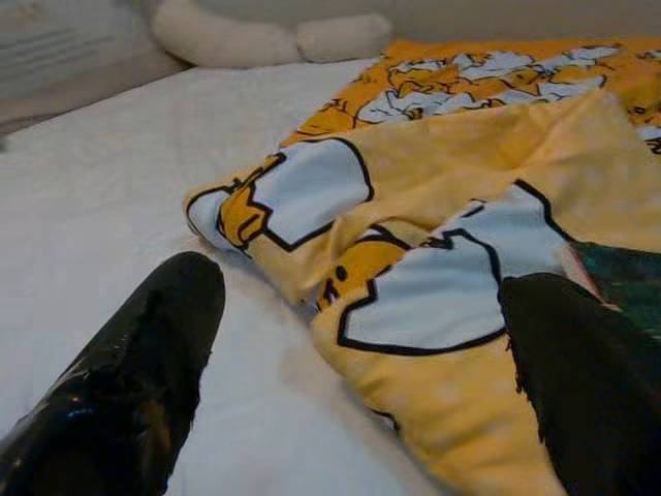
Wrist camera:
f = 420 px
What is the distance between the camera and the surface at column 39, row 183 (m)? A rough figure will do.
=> 0.68 m
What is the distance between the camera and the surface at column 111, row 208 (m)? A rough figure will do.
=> 0.57 m
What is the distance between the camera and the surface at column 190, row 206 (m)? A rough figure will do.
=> 0.40 m
